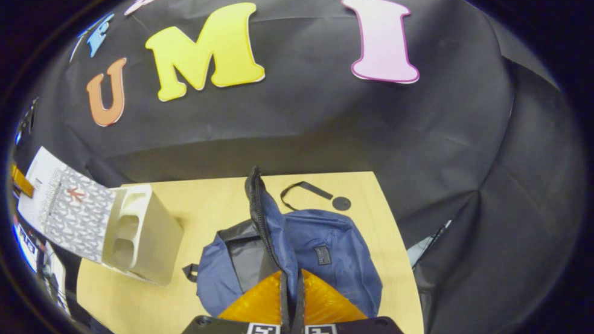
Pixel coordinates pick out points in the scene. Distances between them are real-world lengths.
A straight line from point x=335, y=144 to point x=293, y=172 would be 19.7 centimeters long.
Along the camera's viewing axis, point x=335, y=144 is 63.5 centimeters out.
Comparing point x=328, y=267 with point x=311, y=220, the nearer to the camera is point x=328, y=267.
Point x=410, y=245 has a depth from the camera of 94.4 centimeters.
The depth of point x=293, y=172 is 73.2 centimeters.
